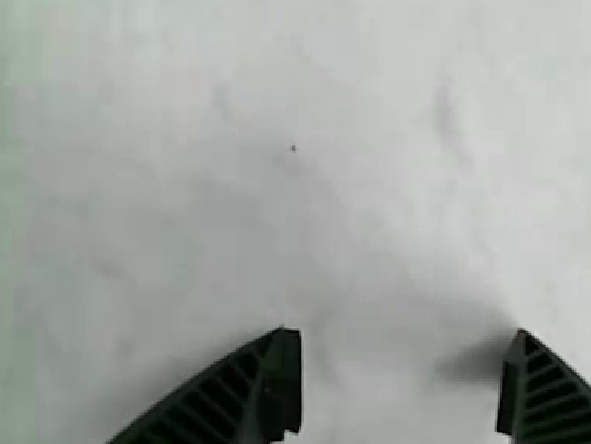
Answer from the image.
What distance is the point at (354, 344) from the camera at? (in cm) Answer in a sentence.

In this image, the depth of the point at (354, 344) is roughly 13.5 cm.

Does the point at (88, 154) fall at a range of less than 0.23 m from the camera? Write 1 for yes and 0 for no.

1

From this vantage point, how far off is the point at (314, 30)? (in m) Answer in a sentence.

Measured from the camera, the point at (314, 30) is 0.130 m away.

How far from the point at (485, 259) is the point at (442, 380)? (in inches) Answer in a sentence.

The direct distance between the point at (442, 380) and the point at (485, 259) works out to 1.0 in.

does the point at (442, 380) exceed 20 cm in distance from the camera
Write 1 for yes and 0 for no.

0

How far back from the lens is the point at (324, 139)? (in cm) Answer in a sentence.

The distance between the lens and the point at (324, 139) is 13.2 cm.

